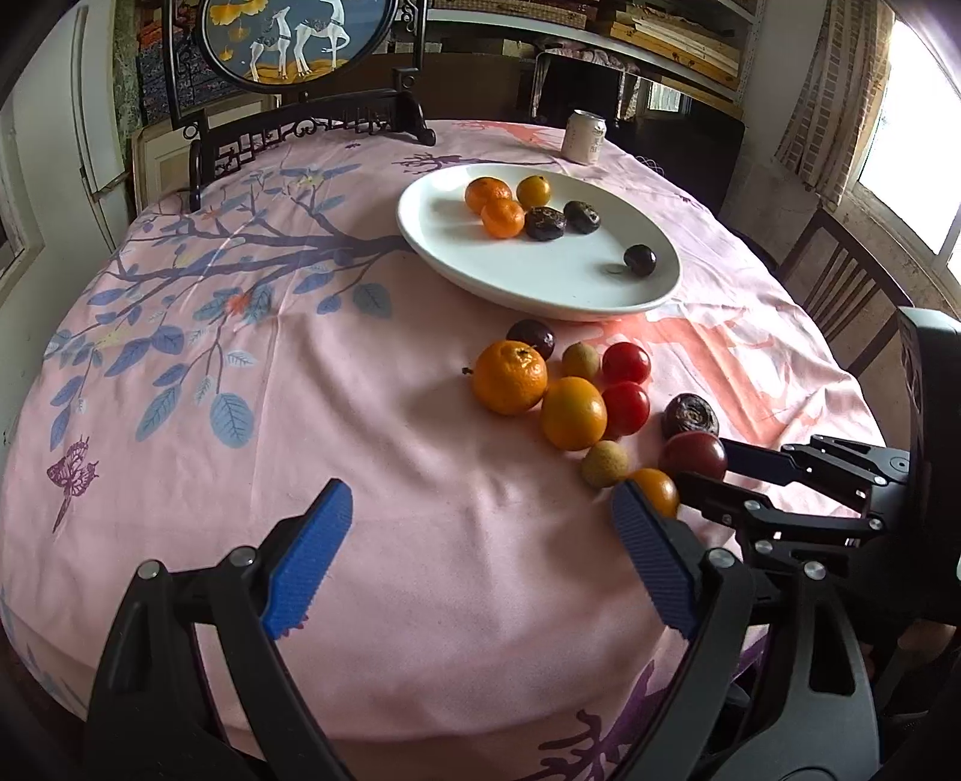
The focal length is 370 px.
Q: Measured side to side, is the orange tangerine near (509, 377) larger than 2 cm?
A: Yes
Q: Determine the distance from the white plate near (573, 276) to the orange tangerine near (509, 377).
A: Roughly 14.7 cm
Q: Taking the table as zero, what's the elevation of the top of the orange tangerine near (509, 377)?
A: Roughly 3.3 cm
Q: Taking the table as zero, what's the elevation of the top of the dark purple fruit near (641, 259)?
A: Roughly 3.2 cm
